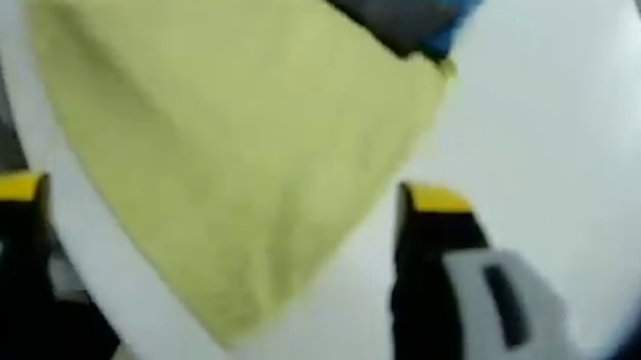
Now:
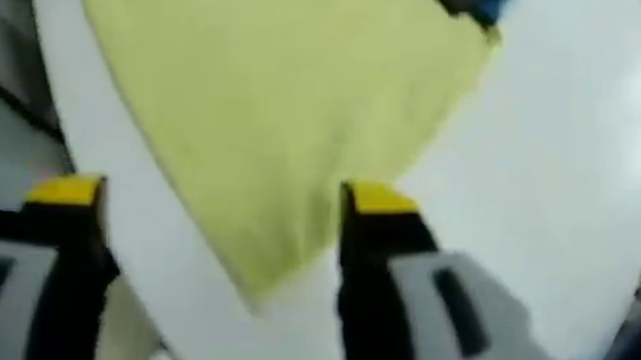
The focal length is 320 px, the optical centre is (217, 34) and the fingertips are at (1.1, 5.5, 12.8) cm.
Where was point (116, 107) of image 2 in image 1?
[90, 196]
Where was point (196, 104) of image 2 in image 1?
[159, 188]
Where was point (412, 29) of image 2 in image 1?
[360, 82]
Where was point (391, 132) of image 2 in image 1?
[346, 188]
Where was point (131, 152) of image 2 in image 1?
[108, 234]
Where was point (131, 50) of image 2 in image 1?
[96, 144]
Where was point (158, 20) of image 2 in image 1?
[116, 112]
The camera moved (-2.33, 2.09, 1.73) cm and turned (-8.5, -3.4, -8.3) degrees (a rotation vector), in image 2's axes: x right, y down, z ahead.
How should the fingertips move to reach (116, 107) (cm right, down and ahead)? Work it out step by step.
In image 1: (90, 196)
Lens distortion: too large to triangulate
Depth by eye ≈ 16.1 cm
Right of the camera ≈ -5.4 cm
Down from the camera ≈ 3.8 cm
Offset = (right, down, depth) - fingertips = (-5.4, 3.8, 16.1) - (1.1, 5.5, 12.8) = (-6.5, -1.7, 3.3) cm
Between the fingers? no
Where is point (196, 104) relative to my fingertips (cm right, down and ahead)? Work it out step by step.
In image 1: (159, 188)
Lens distortion: too large to triangulate
Depth by eye ≈ 16.1 cm
Right of the camera = (x - centre x) · depth / focal length = (196 - 217) · 16.1 / 320 = -1.1 cm
Down from the camera = (y - centre y) · depth / focal length = (104 - 34) · 16.1 / 320 = 3.5 cm
Offset = (right, down, depth) - fingertips = (-1.1, 3.5, 16.1) - (1.1, 5.5, 12.8) = (-2.2, -2.0, 3.3) cm
Between the fingers? no
